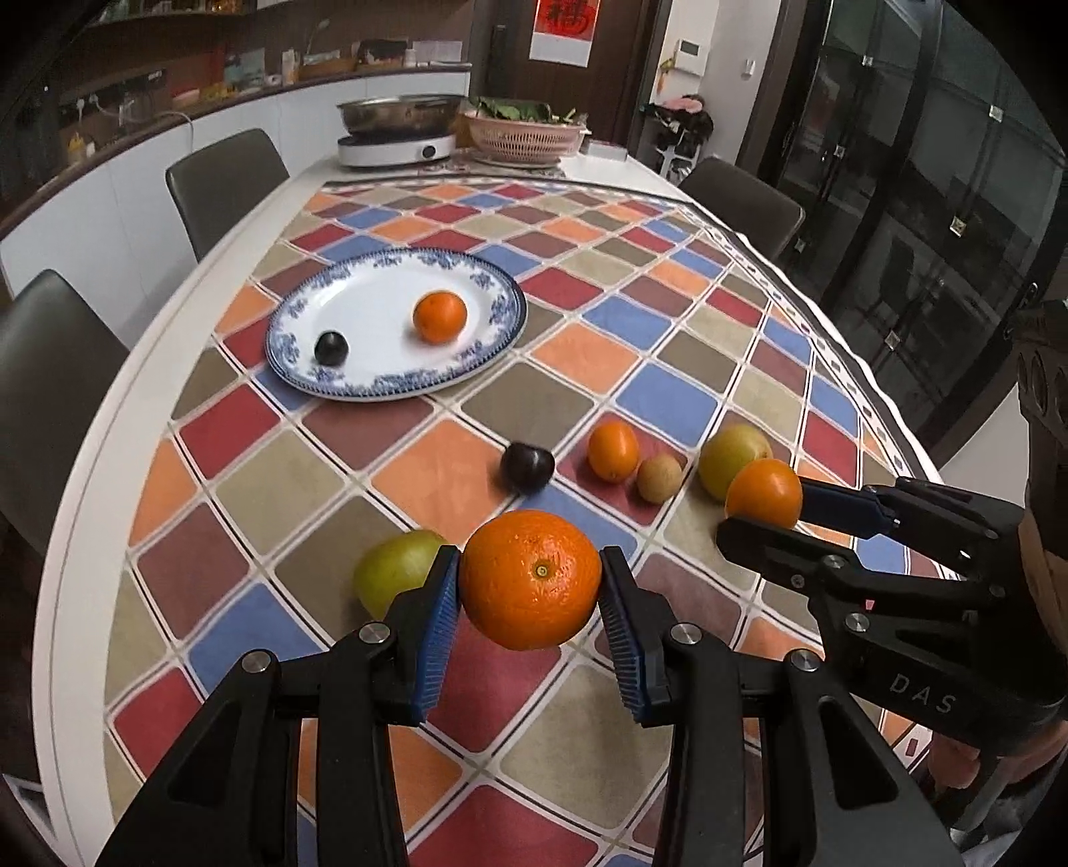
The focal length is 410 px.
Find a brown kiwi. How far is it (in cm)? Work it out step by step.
Position in the image: (658, 477)
Edge pixels: (646, 503), (671, 455)
Apparent size = sqrt((671 - 646)^2 + (503 - 455)^2) = 54 px
Actual size: about 3.1 cm
Distance = focal length * actual size / apparent size = 410 * 3.1 / 54 = 23.5 cm
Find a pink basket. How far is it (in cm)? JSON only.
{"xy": [524, 136], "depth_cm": 57.7}
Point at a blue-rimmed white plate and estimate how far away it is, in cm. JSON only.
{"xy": [374, 313], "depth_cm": 31.1}
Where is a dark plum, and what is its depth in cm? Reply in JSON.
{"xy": [331, 347], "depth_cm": 25.5}
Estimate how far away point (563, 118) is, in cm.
65.0
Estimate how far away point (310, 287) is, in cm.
31.6
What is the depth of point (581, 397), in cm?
28.2
